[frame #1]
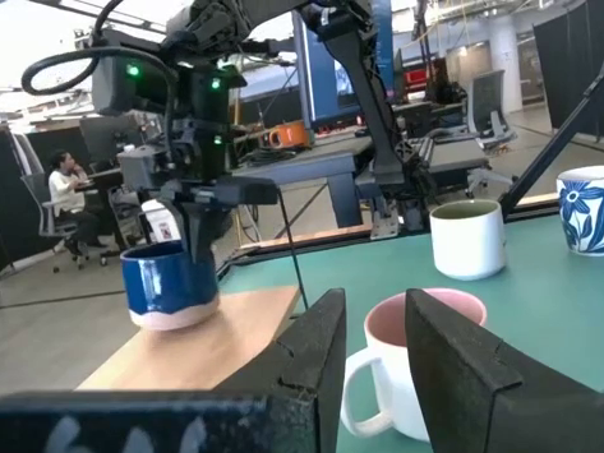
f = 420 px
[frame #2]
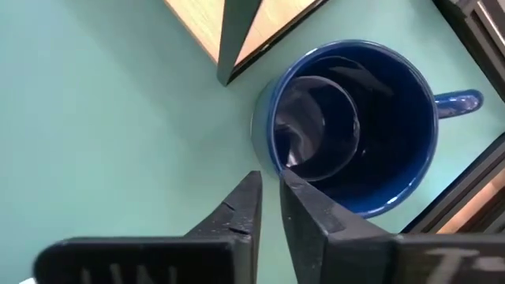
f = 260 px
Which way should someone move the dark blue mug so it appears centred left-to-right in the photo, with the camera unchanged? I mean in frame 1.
right
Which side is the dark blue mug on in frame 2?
right
